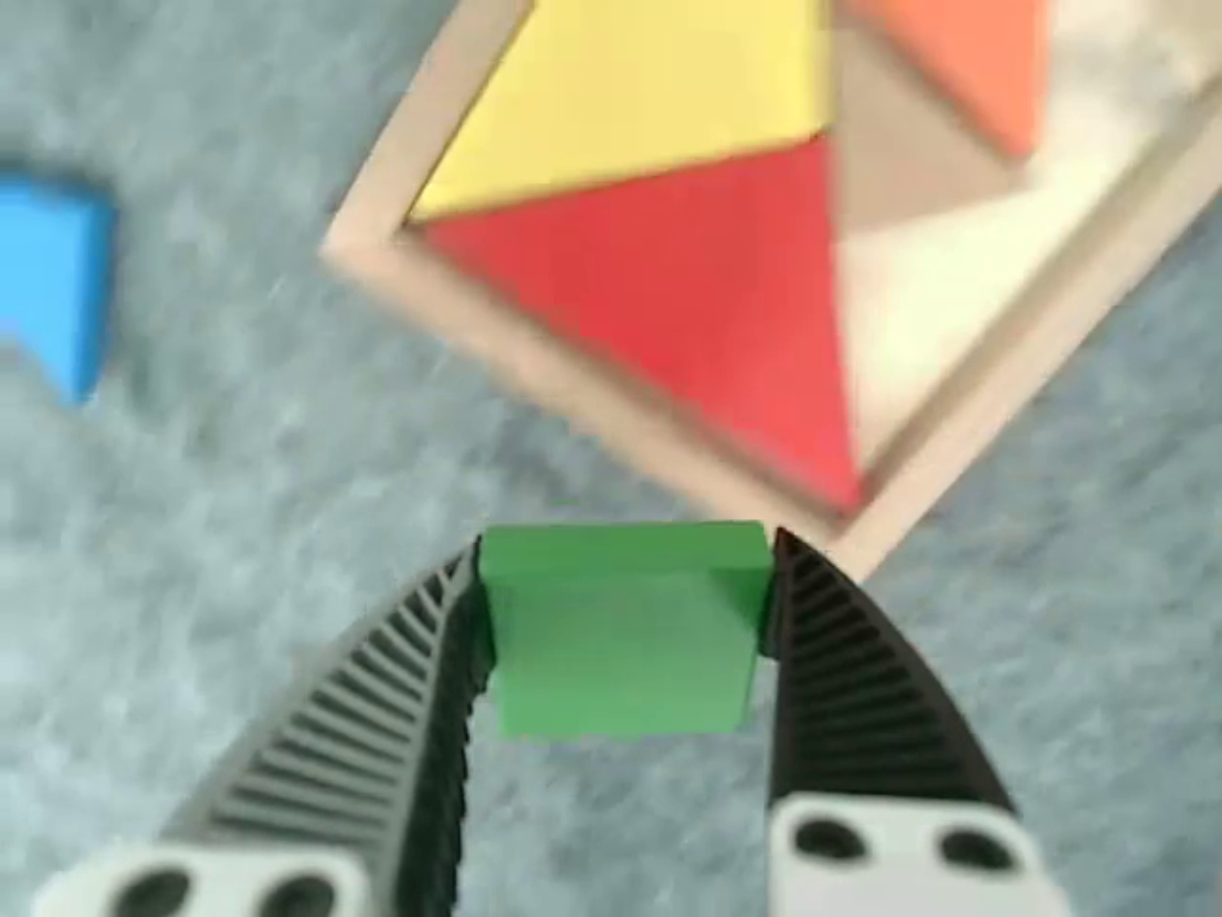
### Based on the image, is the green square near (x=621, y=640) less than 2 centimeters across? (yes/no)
No

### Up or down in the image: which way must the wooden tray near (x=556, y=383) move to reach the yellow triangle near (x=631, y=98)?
up

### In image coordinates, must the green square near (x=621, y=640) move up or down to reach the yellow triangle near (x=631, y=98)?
up

